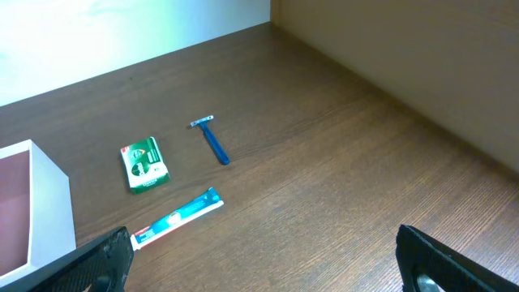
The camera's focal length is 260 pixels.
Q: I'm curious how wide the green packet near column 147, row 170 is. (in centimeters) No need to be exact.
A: 5
